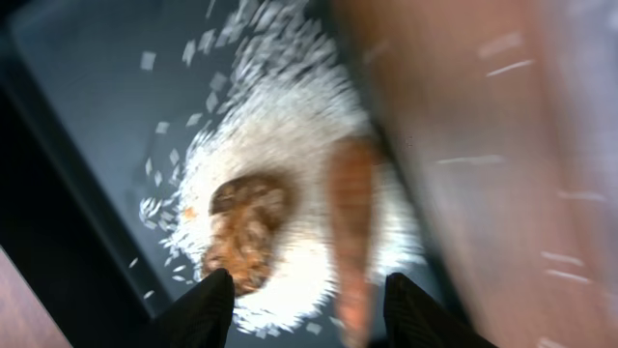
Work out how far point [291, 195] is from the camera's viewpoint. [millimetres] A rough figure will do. Approximately 169 millimeters.
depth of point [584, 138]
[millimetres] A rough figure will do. Looks like 156 millimeters.
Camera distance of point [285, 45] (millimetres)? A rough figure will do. I'd estimate 155 millimeters.
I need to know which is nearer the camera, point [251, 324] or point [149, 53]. Point [149, 53] is nearer.
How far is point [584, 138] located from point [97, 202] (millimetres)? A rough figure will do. I'd say 265 millimeters.
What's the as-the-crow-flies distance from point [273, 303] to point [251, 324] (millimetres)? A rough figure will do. I'd say 21 millimeters.
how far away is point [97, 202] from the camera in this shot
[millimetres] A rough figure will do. The depth is 181 millimeters.
